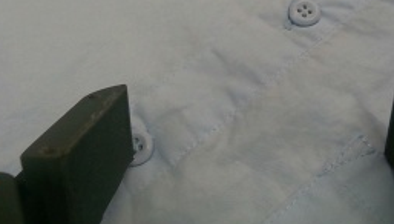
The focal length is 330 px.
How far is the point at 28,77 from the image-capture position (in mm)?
129

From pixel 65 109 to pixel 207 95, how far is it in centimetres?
4.7

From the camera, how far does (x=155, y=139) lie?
4.37 inches

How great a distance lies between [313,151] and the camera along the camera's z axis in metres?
0.101

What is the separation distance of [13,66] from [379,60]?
0.134 m

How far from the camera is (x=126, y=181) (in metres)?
0.105

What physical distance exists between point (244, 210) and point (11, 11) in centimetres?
12.6

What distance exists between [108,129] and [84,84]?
0.051m

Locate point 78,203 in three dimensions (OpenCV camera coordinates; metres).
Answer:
(-0.022, 0.017, 0.067)

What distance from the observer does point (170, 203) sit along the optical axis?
10.1cm

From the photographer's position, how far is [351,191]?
0.311 ft

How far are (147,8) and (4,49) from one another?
5.8 cm

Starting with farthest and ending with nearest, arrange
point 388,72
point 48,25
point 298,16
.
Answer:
point 48,25 → point 298,16 → point 388,72

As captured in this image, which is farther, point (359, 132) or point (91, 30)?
point (91, 30)

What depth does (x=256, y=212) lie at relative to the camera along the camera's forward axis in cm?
9.7

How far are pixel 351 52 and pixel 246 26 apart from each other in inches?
1.58

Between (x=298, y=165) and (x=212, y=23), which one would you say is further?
(x=212, y=23)

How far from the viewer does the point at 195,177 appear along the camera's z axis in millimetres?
104

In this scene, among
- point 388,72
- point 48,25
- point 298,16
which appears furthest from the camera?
point 48,25

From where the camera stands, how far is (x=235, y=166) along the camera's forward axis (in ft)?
0.338

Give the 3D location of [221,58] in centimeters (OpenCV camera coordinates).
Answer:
(0.9, -1.9, 12.1)

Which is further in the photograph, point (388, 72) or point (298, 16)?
point (298, 16)

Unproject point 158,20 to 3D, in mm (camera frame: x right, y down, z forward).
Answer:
(-15, -37, 133)
